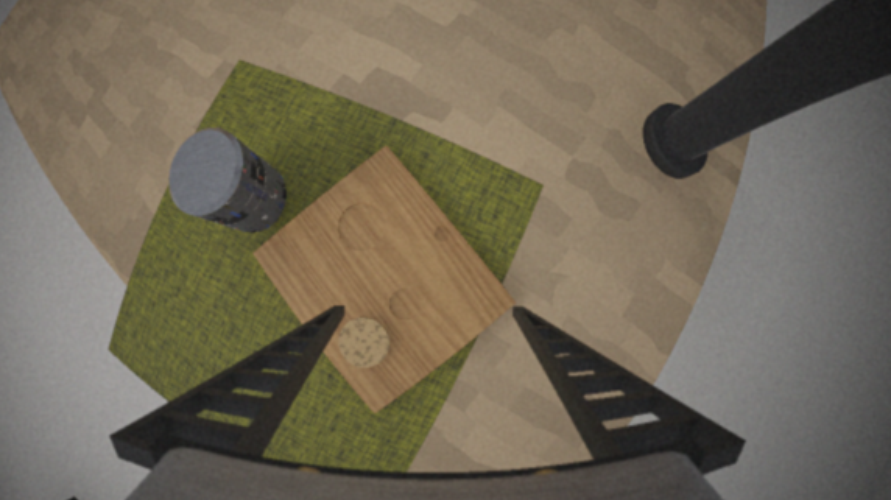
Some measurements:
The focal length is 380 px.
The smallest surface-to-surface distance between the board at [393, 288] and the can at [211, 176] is 0.012 m.
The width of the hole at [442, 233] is 0.015 m.
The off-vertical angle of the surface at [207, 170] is 90°.
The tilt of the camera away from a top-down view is 6°.
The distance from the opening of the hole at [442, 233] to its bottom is 0.004 m.
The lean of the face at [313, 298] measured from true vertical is 90°.
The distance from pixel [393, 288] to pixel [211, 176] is 0.187 m.
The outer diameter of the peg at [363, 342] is 0.047 m.
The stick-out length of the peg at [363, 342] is 0.007 m.
